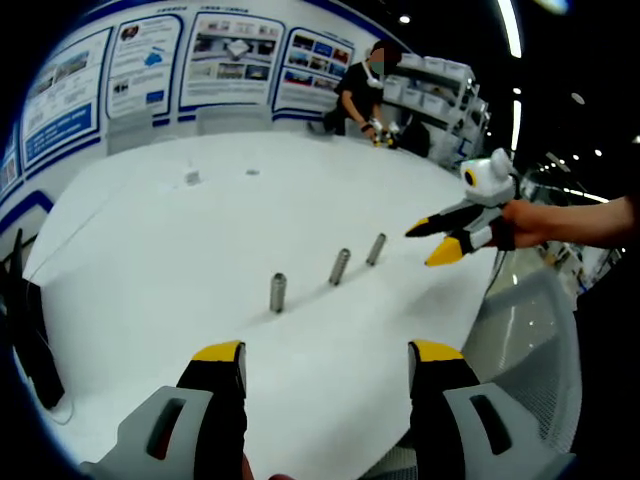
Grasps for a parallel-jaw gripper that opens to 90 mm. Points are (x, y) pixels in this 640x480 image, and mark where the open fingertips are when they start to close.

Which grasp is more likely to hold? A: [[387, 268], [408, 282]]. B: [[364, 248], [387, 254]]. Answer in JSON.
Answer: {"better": "B", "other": "misses"}

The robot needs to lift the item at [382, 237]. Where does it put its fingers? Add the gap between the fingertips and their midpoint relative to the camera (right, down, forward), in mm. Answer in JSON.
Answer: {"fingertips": [[360, 248], [391, 253]], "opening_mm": 54, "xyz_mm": [81, 9, 322]}

